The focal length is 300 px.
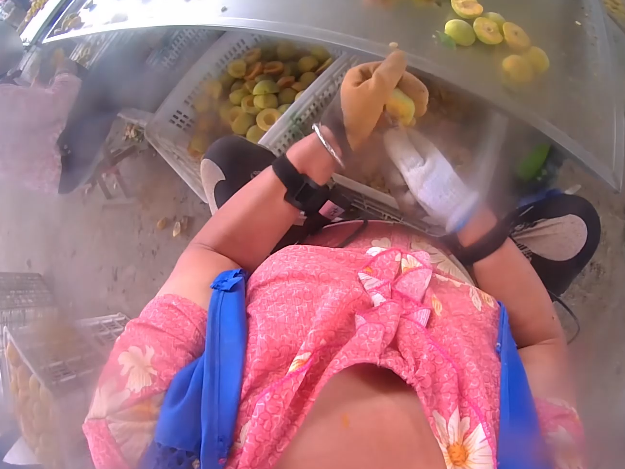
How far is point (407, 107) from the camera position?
0.305 meters

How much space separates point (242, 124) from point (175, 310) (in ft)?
1.940

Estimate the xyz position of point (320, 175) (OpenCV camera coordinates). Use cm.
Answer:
(0.9, -6.8, 33.7)

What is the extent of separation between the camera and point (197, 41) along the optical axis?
2.765 feet

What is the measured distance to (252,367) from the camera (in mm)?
152

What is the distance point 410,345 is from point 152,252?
98.7cm

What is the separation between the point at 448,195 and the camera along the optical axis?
0.980 ft

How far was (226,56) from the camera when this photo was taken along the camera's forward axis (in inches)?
28.05

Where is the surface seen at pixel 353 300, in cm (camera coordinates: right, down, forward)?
(3.0, 4.9, 21.5)

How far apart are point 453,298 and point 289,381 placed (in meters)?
0.175

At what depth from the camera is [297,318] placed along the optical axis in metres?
0.201

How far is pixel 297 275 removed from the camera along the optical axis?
0.236m

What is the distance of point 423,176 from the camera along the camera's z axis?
297 millimetres

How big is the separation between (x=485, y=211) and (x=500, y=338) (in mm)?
756

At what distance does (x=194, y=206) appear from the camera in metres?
0.916

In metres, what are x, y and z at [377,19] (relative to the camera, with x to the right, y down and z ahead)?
(0.119, -0.424, 0.455)

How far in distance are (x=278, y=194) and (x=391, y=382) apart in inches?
8.89
